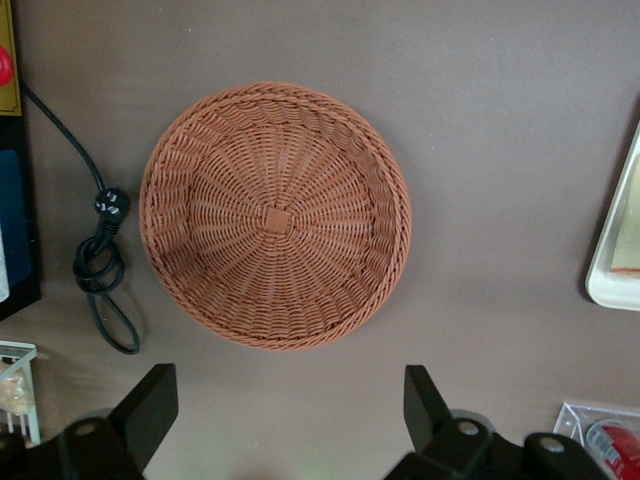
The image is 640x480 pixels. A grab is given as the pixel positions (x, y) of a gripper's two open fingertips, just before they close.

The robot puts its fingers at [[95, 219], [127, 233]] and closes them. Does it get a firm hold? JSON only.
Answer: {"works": true}

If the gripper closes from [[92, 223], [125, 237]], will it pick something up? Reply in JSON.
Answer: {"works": true}

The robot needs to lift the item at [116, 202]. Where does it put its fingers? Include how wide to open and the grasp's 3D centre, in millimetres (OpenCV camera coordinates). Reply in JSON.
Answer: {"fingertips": [[87, 223], [130, 241]], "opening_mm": 56, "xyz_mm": [-265, -16, 479]}

